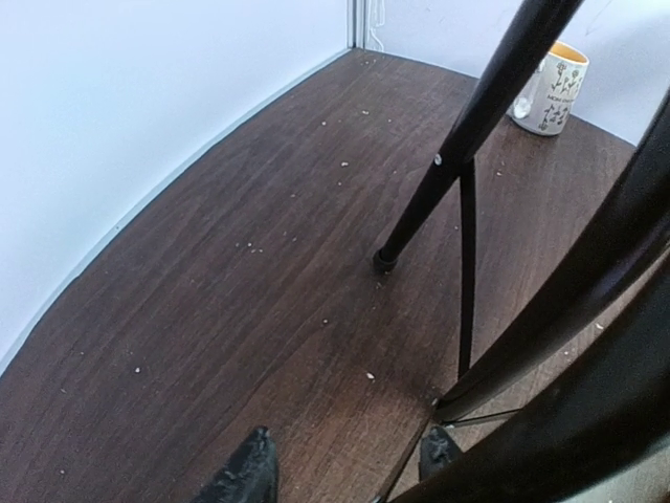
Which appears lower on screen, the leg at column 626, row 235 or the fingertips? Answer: In the picture, the fingertips appear lower than the leg at column 626, row 235.
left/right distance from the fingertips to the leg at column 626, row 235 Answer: Maybe 0.058 metres to the right.
